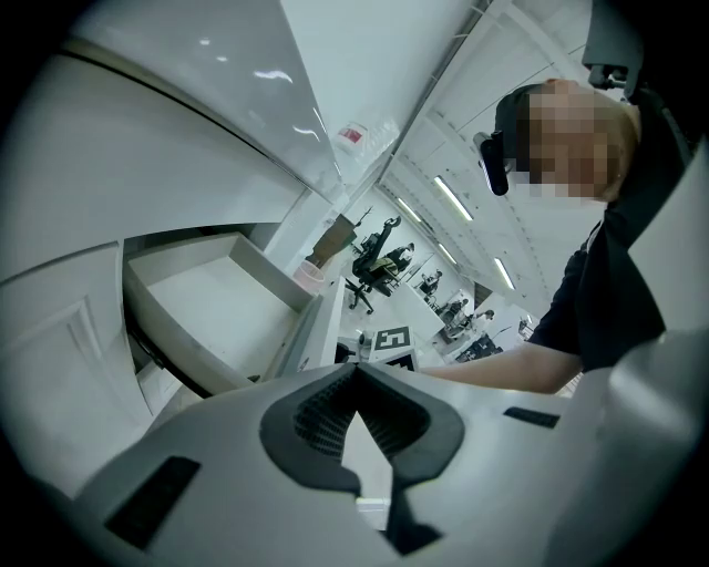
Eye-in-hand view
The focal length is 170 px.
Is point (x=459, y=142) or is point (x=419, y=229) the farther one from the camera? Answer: Point (x=419, y=229).
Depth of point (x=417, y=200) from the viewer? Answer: Approx. 5.03 metres.
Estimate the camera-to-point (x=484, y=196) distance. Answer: Approx. 2.60 metres.
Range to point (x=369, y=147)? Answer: Approx. 0.74 metres.
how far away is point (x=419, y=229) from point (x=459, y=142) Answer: Approx. 3.41 metres.
